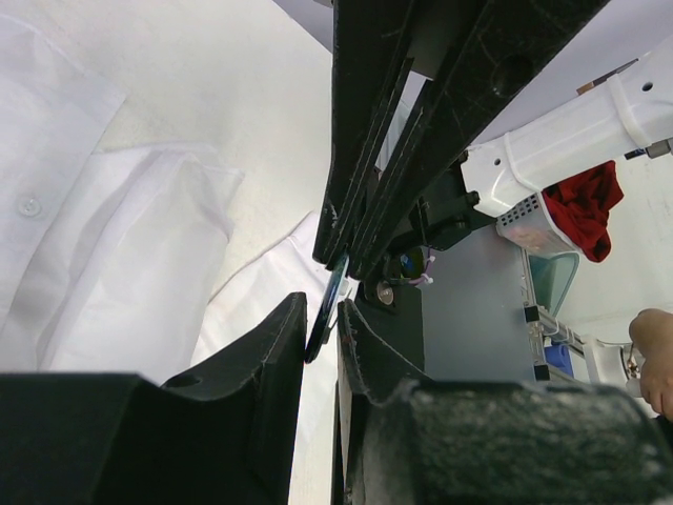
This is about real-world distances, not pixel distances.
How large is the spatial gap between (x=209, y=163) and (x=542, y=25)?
0.313m

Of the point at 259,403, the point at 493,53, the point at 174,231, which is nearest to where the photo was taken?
the point at 259,403

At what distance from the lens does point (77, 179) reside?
274 millimetres

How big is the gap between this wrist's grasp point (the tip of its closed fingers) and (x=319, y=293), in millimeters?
264

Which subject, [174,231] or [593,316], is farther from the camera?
[593,316]

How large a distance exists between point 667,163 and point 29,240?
8.196 feet

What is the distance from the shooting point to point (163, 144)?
1.095ft

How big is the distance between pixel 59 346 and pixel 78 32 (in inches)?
9.50

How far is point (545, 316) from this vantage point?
0.830m

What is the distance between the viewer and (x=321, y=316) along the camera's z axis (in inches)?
5.23

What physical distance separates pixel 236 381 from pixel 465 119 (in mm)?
79

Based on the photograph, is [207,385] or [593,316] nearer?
[207,385]

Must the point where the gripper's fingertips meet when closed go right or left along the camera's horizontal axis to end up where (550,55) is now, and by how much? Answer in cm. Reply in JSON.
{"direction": "right", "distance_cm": 5.1}

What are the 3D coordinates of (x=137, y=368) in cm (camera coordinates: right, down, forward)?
(-11.9, 6.7, 24.8)

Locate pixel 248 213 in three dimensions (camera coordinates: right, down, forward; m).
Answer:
(-0.080, -0.041, 0.385)

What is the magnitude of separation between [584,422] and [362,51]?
9.1 cm

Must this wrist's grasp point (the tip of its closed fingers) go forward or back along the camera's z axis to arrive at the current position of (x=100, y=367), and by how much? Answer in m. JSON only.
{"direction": "forward", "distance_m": 0.087}

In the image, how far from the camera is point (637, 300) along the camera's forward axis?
189.7 cm

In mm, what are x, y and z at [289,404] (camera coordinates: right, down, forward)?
(-11, 38, 105)

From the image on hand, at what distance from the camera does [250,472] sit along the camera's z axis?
66mm

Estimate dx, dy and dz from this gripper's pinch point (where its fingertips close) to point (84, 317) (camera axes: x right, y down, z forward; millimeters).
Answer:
(-142, 18, 92)

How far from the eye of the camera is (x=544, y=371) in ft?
2.515

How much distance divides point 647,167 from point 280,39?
7.200 feet

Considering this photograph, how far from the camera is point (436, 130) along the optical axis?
104 millimetres

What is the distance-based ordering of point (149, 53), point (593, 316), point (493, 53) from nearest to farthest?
1. point (493, 53)
2. point (149, 53)
3. point (593, 316)

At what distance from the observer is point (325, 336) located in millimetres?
134
